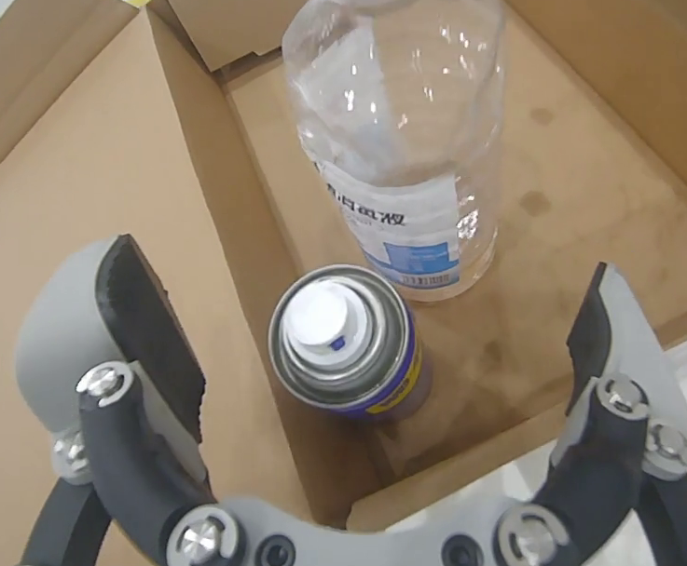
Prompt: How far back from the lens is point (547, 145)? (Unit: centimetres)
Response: About 23.5 cm

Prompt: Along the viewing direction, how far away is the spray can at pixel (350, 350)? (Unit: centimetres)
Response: About 12.0 cm

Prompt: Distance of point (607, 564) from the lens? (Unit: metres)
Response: About 0.174 m

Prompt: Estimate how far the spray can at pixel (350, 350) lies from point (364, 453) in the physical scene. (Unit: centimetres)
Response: About 10.1 cm

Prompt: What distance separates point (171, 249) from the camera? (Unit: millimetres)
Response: About 205 mm

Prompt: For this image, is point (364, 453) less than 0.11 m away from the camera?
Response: No

